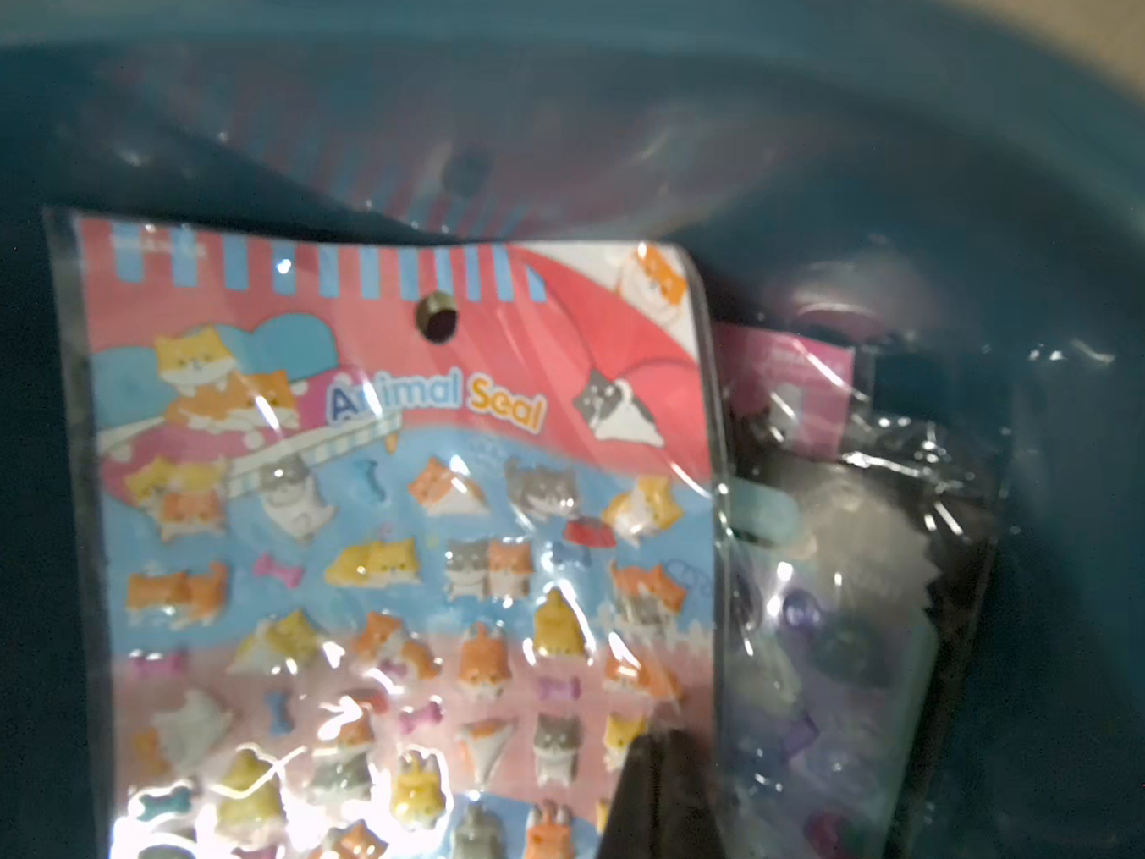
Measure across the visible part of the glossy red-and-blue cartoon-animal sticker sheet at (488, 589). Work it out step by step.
True size: about 9.8 cm
Edges: (100, 589), (712, 589)
Size in pixels = 712 - 100 = 612 px
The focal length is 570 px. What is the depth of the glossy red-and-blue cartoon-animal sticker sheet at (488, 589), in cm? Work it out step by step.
Distance = focal length * true size / size in pixels = 570 * 9.8 / 612 = 9.1 cm
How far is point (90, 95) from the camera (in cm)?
6.9
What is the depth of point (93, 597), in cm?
9.1
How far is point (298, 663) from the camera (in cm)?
9.4
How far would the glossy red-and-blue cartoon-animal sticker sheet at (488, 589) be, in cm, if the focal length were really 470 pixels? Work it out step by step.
Distance = focal length * true size / size in pixels = 470 * 9.8 / 612 = 7.5 cm
